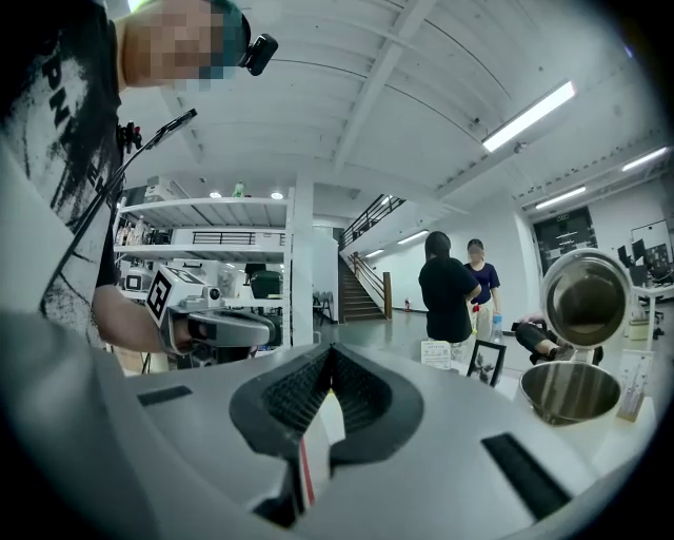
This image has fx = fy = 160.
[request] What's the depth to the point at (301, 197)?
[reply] 1.831 m
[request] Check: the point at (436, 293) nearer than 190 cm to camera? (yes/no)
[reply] yes
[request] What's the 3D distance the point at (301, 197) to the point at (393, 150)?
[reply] 1.402 m
